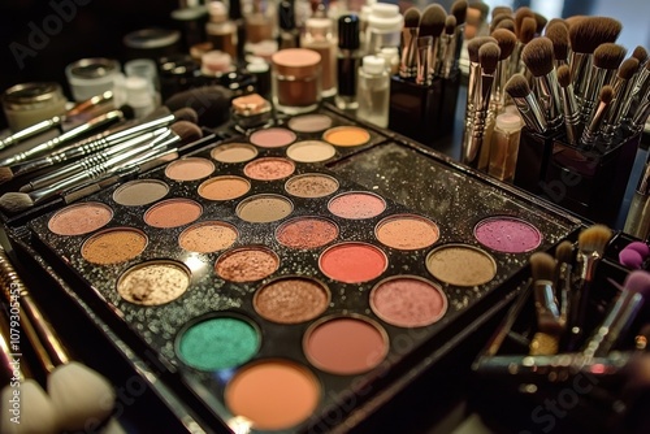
am i right that the clear glass bottle at (324, 48) is further from camera than the makeup brush at (90, 160)
Yes or no?

Yes.

I need the actual distance from the makeup brush at (90, 160) to the clear glass bottle at (324, 48), not the on-screen one. Answer in a sentence.

The distance from the makeup brush at (90, 160) to the clear glass bottle at (324, 48) is 26.7 cm.

Let me know the depth of the brush holder cup at (577, 172). Answer in a sentence.

In this image, the depth of the brush holder cup at (577, 172) is roughly 71.4 cm.

Who's farther from the camera here, the point at (286, 326) or the cosmetic bottle at (347, 61)? Answer in a sentence.

Between the point at (286, 326) and the cosmetic bottle at (347, 61), the greater distance from the camera belongs to the cosmetic bottle at (347, 61).

Give the depth of the point at (298, 254) relative to the camera. Answer in a sentence.

The point at (298, 254) lies at roughly 68.8 cm from the camera.

Estimate the distance between the camera and the point at (411, 285). Answer in a sentence.

The scene depth at the point at (411, 285) is 66.2 cm.

